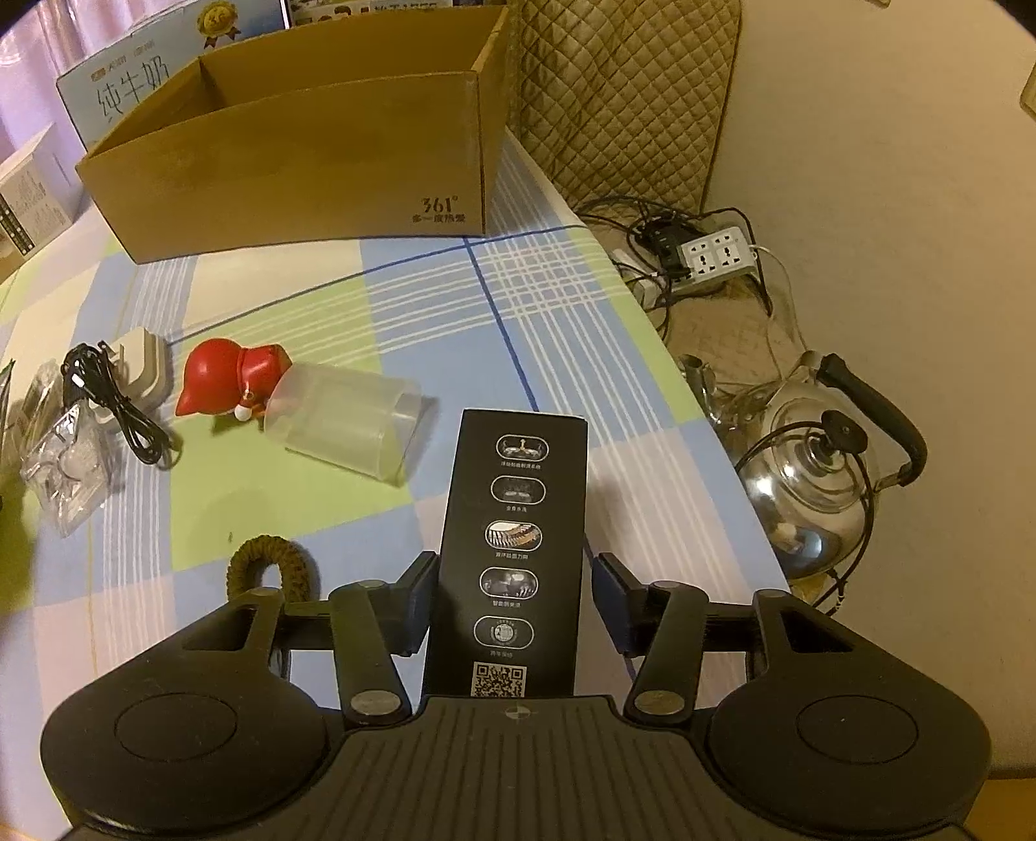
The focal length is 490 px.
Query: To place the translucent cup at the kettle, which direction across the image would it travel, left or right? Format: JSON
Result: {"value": "right"}
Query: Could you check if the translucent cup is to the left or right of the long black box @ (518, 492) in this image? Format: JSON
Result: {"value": "left"}
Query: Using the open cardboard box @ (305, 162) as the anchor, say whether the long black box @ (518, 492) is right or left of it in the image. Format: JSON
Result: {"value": "right"}
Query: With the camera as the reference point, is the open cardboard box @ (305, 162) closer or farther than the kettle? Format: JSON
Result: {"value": "closer"}
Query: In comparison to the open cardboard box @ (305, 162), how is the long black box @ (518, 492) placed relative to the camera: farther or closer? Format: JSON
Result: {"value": "closer"}
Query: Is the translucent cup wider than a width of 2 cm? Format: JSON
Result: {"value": true}
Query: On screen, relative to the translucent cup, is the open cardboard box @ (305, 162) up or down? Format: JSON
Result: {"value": "up"}
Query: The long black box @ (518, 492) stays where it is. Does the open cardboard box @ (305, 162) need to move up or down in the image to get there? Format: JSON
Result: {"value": "down"}
